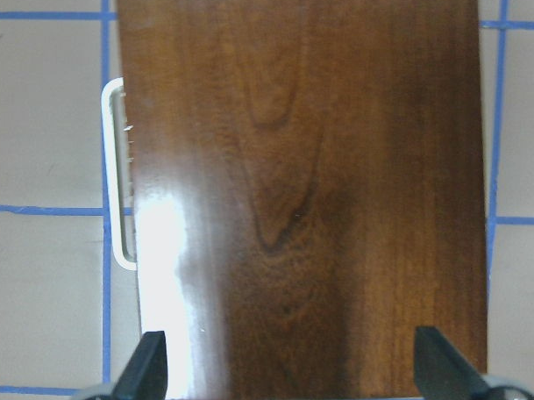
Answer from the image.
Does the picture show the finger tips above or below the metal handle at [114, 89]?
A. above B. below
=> B
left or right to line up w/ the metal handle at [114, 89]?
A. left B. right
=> A
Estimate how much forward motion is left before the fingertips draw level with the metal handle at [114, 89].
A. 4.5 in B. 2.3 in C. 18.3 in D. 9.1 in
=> D
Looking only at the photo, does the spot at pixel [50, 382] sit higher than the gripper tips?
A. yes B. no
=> B
